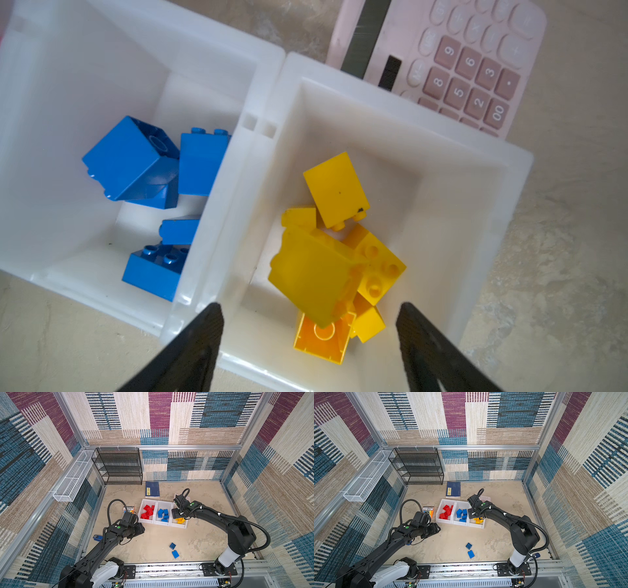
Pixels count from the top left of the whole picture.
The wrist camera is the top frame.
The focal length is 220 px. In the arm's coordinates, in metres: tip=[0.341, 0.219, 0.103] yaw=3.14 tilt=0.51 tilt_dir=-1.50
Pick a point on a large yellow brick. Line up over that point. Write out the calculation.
Large yellow brick: at (312, 274)
Spot straight below the gripper: (309, 304)
Error right in the picture ≈ 0.002 m
Error up in the picture ≈ 0.013 m
Picture right, in the arm's axes = (cos(yaw), sin(yaw)) = (cos(3.14), sin(3.14)) = (-1.000, 0.002)
Picture up, in the arm's axes = (-sin(yaw), cos(yaw)) = (-0.002, -1.000)
Move = error right · picture right + error up · picture up = 0.002 · (-1.000, 0.002) + 0.013 · (-0.002, -1.000) = (-0.002, -0.013) m
Goal = tip + move = (0.341, 0.219) + (-0.002, -0.013) = (0.339, 0.206) m
Length of the move = √((-0.002)² + (-0.013)²) = 0.013 m
Lined up already (within 0.02 m)? 0.013 < 0.02, so yes
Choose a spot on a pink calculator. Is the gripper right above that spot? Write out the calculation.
Pink calculator: at (476, 68)
Spot straight below the gripper: (309, 304)
Error right in the picture ≈ 0.118 m
Error up in the picture ≈ 0.136 m
Picture right, in the arm's axes = (cos(yaw), sin(yaw)) = (cos(3.14), sin(3.14)) = (-1.000, 0.002)
Picture up, in the arm's axes = (-sin(yaw), cos(yaw)) = (-0.002, -1.000)
Move = error right · picture right + error up · picture up = 0.118 · (-1.000, 0.002) + 0.136 · (-0.002, -1.000) = (-0.118, -0.136) m
Goal = tip + move = (0.341, 0.219) + (-0.118, -0.136) = (0.223, 0.083) m
Length of the move = √((-0.118)² + (-0.136)²) = 0.180 m
Lined up (within 0.02 m)? 0.180 ≥ 0.02, so no
